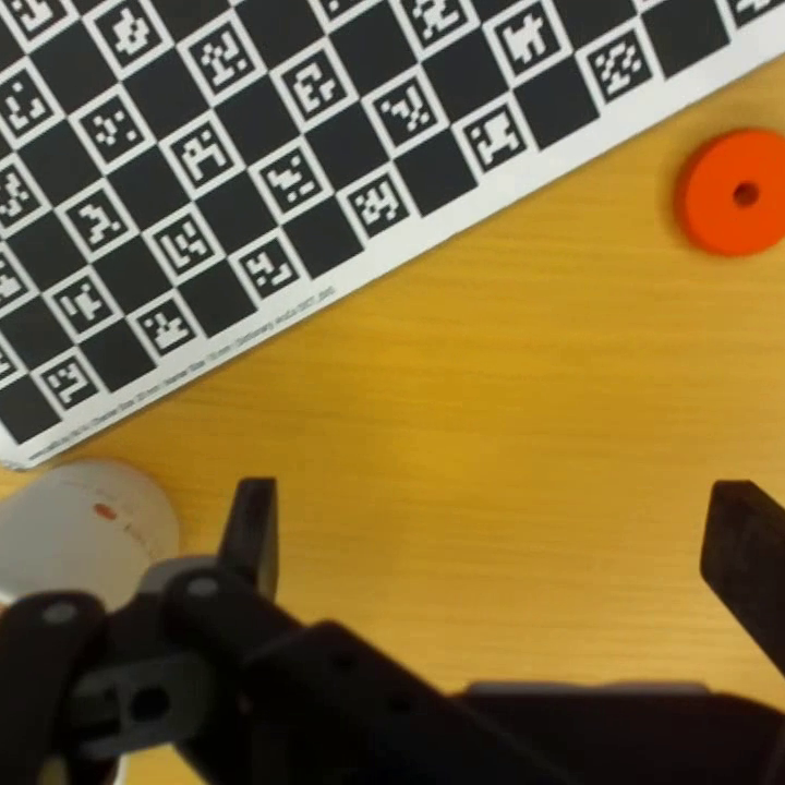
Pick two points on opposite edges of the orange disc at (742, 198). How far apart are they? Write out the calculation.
Actual size: about 3.6 cm
Opposite edges: (742, 131), (742, 255)
Size in pixels = 255 - 131 = 124 px
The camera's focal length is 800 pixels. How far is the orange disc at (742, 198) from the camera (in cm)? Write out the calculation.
Depth = focal length * actual size / size in pixels = 800 * 3.6 / 124 = 23.2 cm
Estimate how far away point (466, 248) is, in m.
0.260
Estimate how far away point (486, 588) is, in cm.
29.6
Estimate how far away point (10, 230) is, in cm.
25.7
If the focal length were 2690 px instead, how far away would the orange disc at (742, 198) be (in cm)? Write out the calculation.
Depth = focal length * actual size / size in pixels = 2690 * 3.6 / 124 = 78.1 cm
